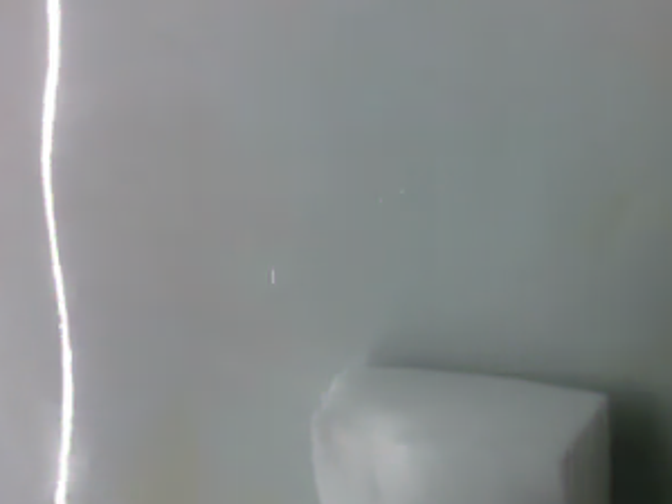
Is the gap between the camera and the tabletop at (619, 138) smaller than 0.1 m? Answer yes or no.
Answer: No
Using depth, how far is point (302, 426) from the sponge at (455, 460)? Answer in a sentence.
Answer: The 3D distance between point (302, 426) and the sponge at (455, 460) comes to 0.06 m.
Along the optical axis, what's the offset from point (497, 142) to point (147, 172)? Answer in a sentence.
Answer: With point (497, 142) set to zero depth, point (147, 172) sits at 0.04 m.
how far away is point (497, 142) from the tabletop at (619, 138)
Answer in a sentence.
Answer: The estimated distance from point (497, 142) to the tabletop at (619, 138) is 0.03 m.
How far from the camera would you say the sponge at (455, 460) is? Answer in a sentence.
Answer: The distance from the camera to the sponge at (455, 460) comes out to 0.23 m.
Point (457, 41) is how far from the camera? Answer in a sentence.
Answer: Measured from the camera, point (457, 41) is 0.25 m away.
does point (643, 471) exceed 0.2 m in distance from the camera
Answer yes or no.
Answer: Yes
